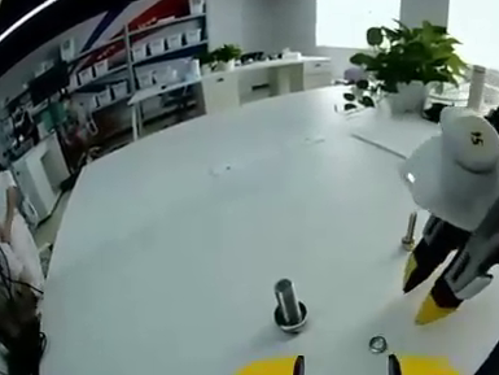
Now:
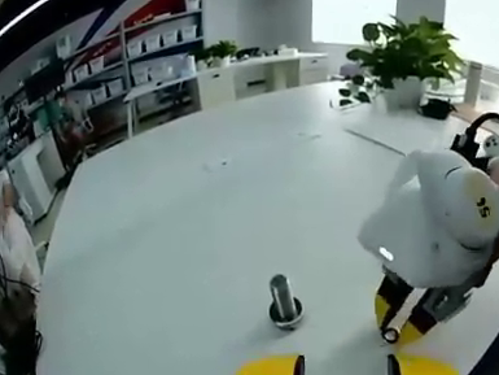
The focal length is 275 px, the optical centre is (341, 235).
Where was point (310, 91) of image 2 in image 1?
[314, 95]
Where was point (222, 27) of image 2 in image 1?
[226, 31]
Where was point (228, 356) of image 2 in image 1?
[232, 358]
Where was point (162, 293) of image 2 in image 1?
[167, 297]
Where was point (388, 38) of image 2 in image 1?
[391, 42]
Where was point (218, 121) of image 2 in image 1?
[223, 125]
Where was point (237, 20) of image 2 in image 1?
[241, 23]
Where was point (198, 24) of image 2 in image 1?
[203, 27]
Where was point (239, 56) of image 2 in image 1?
[243, 60]
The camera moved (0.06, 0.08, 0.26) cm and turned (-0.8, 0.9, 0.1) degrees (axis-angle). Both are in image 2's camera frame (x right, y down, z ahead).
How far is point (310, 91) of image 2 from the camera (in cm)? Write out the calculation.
Same point in image 1: (314, 95)
Lens distortion: too large to triangulate
Estimated depth ≈ 109.0 cm
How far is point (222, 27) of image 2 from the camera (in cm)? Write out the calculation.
Same point in image 1: (226, 31)
Lens distortion: too large to triangulate
Estimated depth ≈ 374.0 cm
